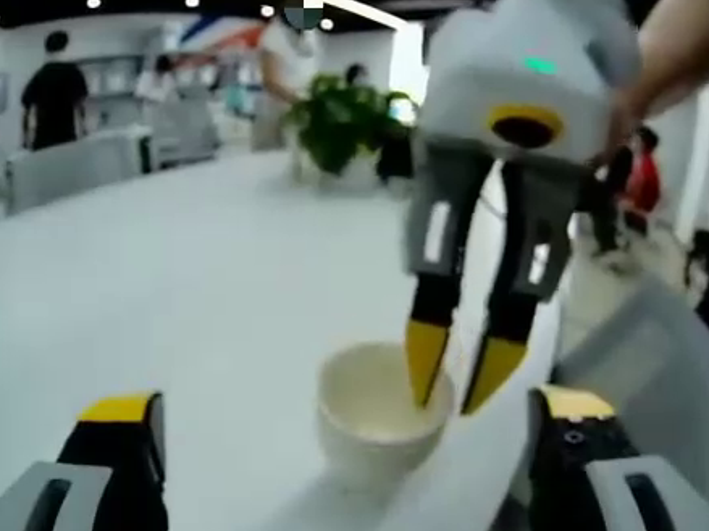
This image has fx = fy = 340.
Of the two, point (x=223, y=228) and point (x=255, y=394), the one nearest the camera is point (x=255, y=394).
Looking through the camera, point (x=310, y=383) is about 32.5 cm away.
The segment joining point (x=255, y=394) and point (x=117, y=66) has a length of 528.0 cm.
Point (x=330, y=323) appears at a camera distance of 41.3 cm.
Between point (x=117, y=66) and point (x=390, y=304), the one more in the foreground is point (x=390, y=304).
The 3D distance between point (x=233, y=50) and point (x=330, y=323) comes to 581.5 cm.
The distance between the lens and point (x=233, y=50) is 457.7 cm.
Taking depth into account, point (x=310, y=383) and point (x=390, y=304) are 17.3 cm apart.
